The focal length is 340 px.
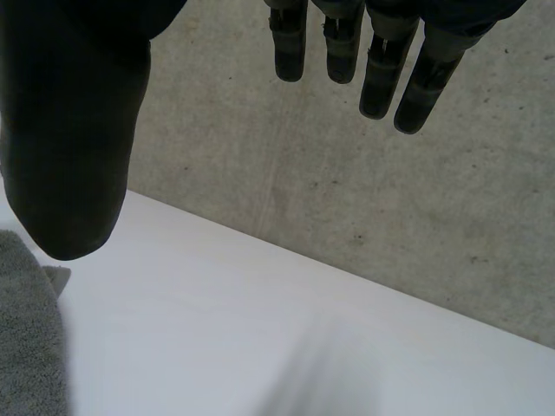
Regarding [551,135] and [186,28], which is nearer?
[551,135]

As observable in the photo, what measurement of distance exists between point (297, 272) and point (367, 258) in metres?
0.145

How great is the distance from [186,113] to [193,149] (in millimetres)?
81

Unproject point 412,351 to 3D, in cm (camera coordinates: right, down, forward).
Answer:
(20.0, 21.2, 49.1)

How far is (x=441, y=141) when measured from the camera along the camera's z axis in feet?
1.933

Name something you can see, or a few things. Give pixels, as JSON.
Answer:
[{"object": "tabletop", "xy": [261, 329]}, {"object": "towel", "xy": [30, 347]}]

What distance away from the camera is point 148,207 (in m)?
0.785

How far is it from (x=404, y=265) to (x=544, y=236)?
0.742 ft

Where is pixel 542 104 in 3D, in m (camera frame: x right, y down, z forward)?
(0.417, -0.157, 0.527)

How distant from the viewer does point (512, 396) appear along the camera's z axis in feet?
1.455

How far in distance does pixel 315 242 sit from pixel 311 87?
30.8cm

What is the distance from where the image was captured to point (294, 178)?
0.704 meters

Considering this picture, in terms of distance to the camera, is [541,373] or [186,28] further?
[186,28]

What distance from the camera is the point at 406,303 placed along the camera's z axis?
0.613 meters

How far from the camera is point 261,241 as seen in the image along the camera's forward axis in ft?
2.412

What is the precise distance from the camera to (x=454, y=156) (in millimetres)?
586

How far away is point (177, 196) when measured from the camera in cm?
82.1
